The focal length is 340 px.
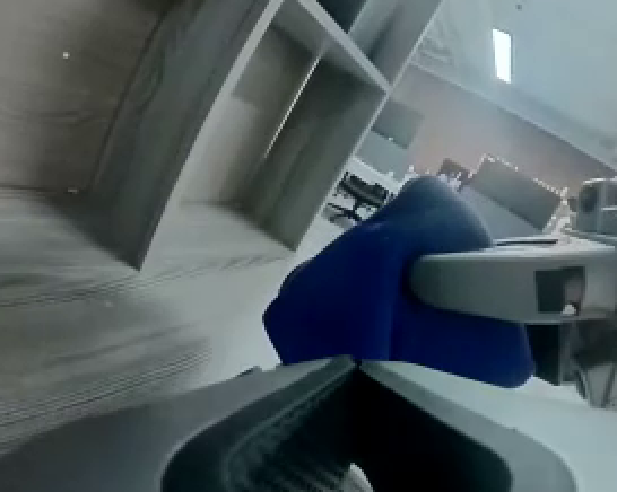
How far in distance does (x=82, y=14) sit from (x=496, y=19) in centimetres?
421.2

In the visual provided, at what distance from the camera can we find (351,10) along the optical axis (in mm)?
355

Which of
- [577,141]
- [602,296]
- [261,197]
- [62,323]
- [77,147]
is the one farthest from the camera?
[577,141]

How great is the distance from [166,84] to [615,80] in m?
4.321

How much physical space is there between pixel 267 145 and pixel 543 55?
4.210 metres

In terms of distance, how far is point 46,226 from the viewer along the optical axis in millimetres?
271

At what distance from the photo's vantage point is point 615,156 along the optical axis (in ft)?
12.228

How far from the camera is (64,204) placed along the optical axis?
311mm

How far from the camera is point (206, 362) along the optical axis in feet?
0.841

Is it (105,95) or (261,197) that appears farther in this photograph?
(261,197)

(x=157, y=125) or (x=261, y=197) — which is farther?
(x=261, y=197)

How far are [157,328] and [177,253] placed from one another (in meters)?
0.116

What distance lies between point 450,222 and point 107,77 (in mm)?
336

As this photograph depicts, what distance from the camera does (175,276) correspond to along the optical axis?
0.324 m

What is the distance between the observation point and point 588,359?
154 millimetres

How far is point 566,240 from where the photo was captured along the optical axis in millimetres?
158

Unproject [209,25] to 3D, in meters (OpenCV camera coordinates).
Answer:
(-0.089, -0.182, 0.248)

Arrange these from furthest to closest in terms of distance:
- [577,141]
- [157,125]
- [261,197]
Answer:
[577,141], [261,197], [157,125]

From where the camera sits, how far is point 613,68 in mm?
2352

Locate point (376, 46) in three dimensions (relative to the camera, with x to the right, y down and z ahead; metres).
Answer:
(0.091, -0.281, 0.420)

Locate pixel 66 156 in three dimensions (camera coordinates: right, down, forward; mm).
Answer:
(-249, -83, 308)

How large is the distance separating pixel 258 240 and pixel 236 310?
0.178m

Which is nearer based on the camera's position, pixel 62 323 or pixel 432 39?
pixel 62 323
